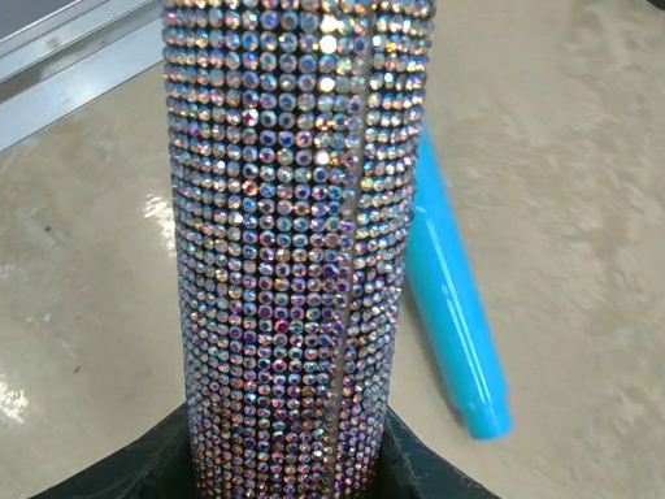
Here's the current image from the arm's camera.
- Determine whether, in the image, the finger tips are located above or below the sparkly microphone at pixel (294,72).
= below
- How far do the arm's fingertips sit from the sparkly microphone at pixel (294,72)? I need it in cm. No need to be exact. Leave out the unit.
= 10
